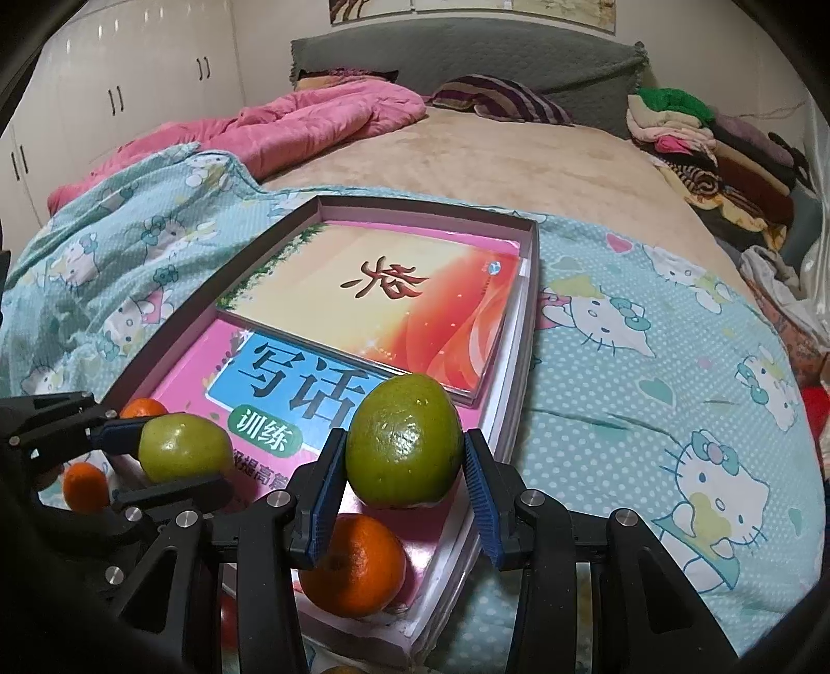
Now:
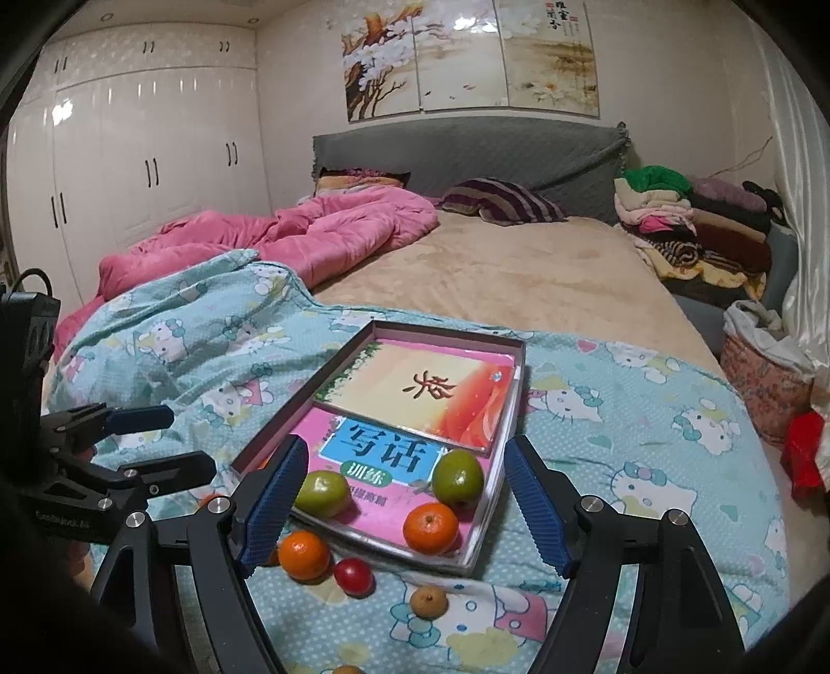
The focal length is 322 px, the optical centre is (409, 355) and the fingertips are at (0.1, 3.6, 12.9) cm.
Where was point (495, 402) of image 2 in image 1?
[491, 306]
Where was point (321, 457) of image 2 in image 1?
[208, 399]
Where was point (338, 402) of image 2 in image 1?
[245, 308]
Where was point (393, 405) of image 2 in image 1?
[325, 310]
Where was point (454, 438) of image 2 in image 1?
[416, 367]
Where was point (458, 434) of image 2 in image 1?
[424, 360]
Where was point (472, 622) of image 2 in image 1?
out of view
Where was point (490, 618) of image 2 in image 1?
out of view
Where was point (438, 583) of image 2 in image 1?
out of view
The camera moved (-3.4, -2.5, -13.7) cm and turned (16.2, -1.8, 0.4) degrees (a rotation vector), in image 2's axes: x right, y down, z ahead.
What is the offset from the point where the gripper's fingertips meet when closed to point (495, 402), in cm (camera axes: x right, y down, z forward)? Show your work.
In image 1: (491, 306)
Lens distortion: small
With the camera's turn undone = (491, 306) rotated by (-16.2, 1.8, -0.4) degrees = (502, 397)
Shift in x = 502 - 495 = 7 px, too small to triangulate
Estimated depth ≈ 33.6 cm
Right of the camera ≈ 9.3 cm
Down from the camera ≈ 5.1 cm
Offset = (right, down, depth) - fingertips = (9.3, 5.1, 33.6) - (0.1, 3.6, 12.9) = (9.2, 1.5, 20.7) cm
Would closing now pinch that exact spot? no
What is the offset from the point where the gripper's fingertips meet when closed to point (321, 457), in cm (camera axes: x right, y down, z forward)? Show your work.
In image 1: (208, 399)
Lens distortion: too large to triangulate
Estimated depth ≈ 29.9 cm
Right of the camera ≈ -8.8 cm
Down from the camera ≈ 10.1 cm
Offset = (right, down, depth) - fingertips = (-8.8, 10.1, 29.9) - (0.1, 3.6, 12.9) = (-8.9, 6.5, 17.0) cm
Would closing now pinch that exact spot? no
